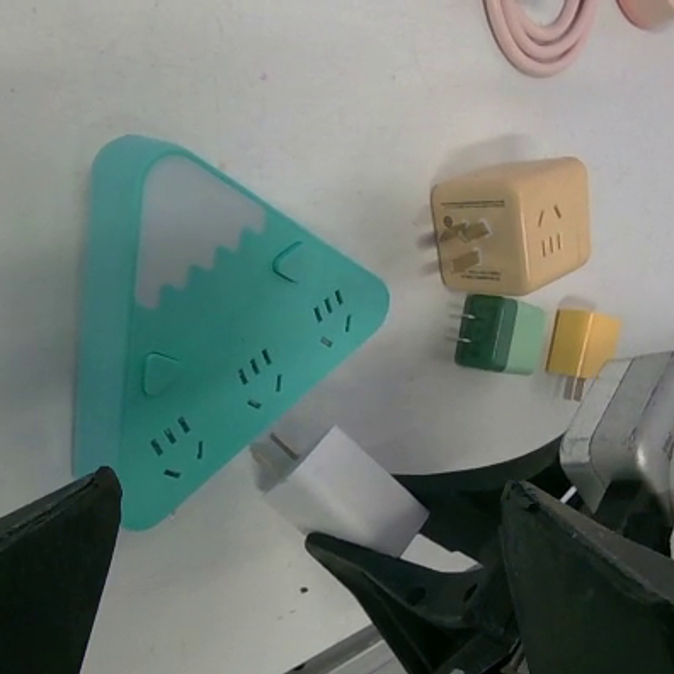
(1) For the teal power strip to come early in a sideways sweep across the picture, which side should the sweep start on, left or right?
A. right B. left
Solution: B.
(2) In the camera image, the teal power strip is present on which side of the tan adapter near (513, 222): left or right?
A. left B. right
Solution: A.
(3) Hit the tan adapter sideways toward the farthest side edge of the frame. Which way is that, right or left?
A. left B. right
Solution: A.
